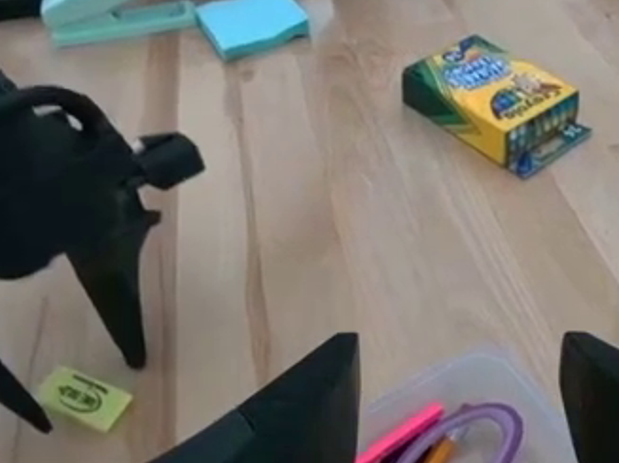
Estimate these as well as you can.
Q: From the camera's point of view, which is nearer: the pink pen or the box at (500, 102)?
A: It looks like the pink pen is nearer.
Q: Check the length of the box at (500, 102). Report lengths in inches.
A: Around 4.6 in, longest side.
